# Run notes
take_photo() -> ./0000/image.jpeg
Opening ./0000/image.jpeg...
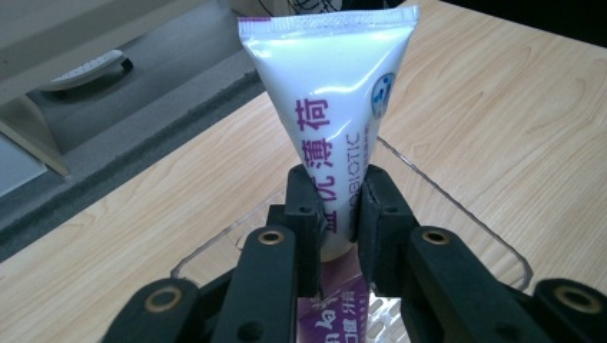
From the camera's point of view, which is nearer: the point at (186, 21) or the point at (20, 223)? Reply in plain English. Should be the point at (20, 223).
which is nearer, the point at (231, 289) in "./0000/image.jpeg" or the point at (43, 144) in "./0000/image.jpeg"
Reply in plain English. The nearer one is the point at (231, 289) in "./0000/image.jpeg".
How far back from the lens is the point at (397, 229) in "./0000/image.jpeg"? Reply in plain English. 7.6 centimeters, roughly.
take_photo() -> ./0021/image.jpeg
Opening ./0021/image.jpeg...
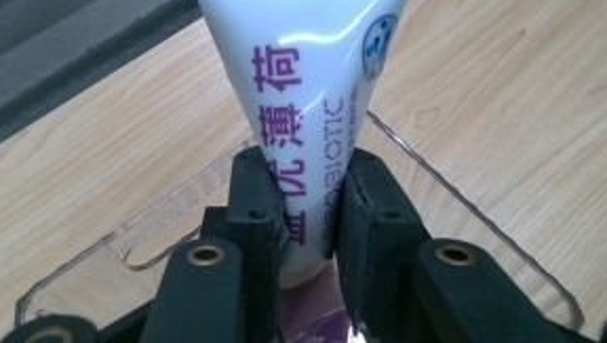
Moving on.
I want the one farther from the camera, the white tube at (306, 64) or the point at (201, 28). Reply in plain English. The point at (201, 28).
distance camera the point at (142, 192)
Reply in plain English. The depth is 26.2 centimeters.
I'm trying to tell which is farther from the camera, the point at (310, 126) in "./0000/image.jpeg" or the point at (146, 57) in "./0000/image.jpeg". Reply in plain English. It would be the point at (146, 57) in "./0000/image.jpeg".
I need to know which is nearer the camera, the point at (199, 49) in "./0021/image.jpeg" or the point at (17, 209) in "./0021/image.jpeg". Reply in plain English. That's the point at (17, 209) in "./0021/image.jpeg".
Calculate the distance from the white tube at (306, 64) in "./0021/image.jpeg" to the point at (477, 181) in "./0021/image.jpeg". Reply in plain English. 20.4 centimeters or so.
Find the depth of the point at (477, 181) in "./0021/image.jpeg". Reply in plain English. Close to 25.5 centimeters.
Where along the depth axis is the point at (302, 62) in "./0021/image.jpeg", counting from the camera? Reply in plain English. The point at (302, 62) in "./0021/image.jpeg" sits about 7.3 centimeters away.
